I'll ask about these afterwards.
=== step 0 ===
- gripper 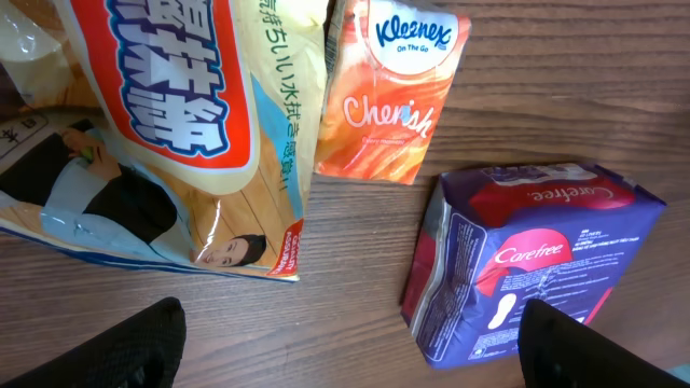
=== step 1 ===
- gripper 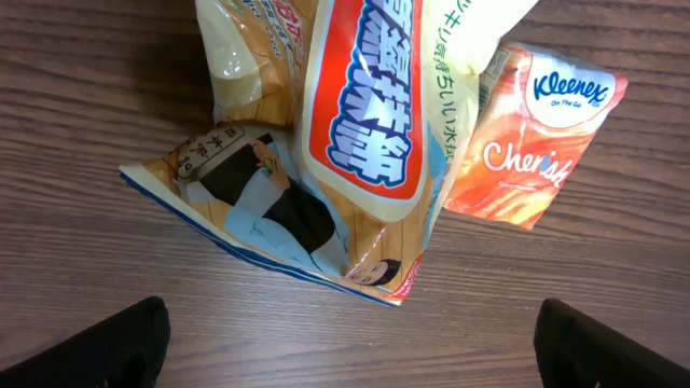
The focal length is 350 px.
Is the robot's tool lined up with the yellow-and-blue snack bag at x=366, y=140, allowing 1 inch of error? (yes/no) no
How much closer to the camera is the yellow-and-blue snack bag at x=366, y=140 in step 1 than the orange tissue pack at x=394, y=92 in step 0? 1.4 inches
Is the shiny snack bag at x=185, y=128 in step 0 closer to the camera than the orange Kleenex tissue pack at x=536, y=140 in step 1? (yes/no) yes
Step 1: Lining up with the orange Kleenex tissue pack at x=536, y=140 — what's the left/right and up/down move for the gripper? right 3.0 inches; up 1.2 inches
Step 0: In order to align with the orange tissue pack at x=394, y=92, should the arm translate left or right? right
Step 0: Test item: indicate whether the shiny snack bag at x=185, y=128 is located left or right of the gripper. left
